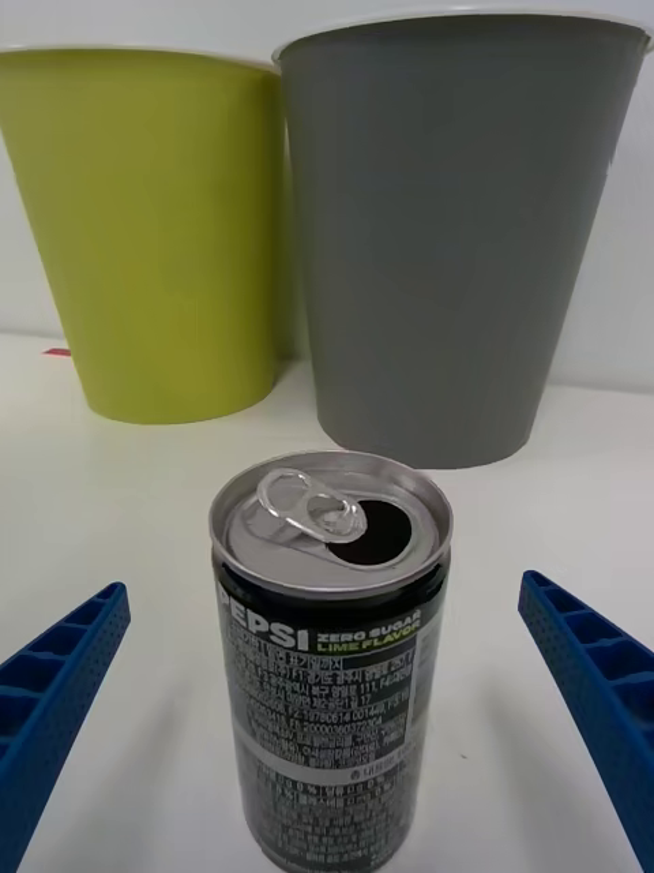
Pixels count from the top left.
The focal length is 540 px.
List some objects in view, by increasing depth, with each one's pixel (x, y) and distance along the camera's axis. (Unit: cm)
gray bin: [450, 173], 25.3 cm
yellow-green bin: [150, 182], 31.4 cm

